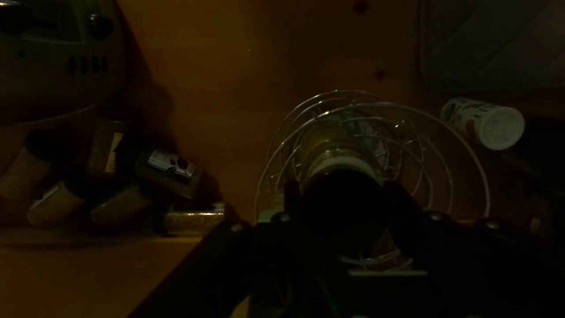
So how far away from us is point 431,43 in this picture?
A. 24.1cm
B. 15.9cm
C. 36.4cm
C
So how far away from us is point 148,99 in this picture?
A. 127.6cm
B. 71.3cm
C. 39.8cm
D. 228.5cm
C
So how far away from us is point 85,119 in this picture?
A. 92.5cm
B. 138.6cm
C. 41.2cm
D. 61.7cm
C
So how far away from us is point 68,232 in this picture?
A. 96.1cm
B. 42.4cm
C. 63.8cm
B
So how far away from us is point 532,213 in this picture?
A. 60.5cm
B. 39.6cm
B
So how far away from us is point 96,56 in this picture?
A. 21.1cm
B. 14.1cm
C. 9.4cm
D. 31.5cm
D
